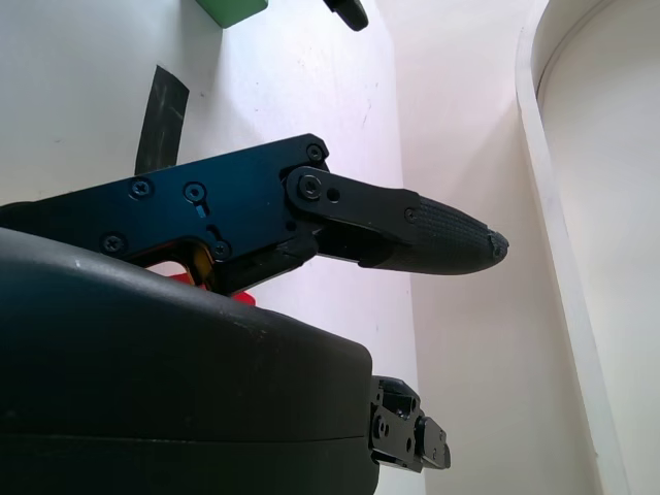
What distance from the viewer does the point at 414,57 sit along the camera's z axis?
0.991 meters

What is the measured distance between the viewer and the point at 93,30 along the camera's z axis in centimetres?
22.9

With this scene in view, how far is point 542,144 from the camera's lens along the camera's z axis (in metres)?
0.722

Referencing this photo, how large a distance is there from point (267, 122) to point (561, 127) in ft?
2.620

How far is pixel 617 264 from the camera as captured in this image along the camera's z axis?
0.725 m

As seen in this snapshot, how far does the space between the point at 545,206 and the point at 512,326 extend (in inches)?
8.41

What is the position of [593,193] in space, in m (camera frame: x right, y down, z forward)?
(0.509, -0.110, 0.803)

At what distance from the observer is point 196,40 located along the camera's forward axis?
309 millimetres

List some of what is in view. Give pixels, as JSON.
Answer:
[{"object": "green block", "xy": [230, 9]}]

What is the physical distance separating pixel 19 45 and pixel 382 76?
2.199 feet

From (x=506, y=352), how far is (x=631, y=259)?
0.279 metres

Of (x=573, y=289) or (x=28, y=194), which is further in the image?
(x=573, y=289)

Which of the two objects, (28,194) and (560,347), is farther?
(560,347)

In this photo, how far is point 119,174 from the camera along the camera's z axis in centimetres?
23.1

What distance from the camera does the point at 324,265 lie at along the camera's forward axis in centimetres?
45.0

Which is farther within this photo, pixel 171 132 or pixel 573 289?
pixel 573 289

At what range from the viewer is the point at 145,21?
10.48 inches

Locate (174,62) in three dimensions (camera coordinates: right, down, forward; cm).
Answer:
(-11.6, -13.2, 28.5)
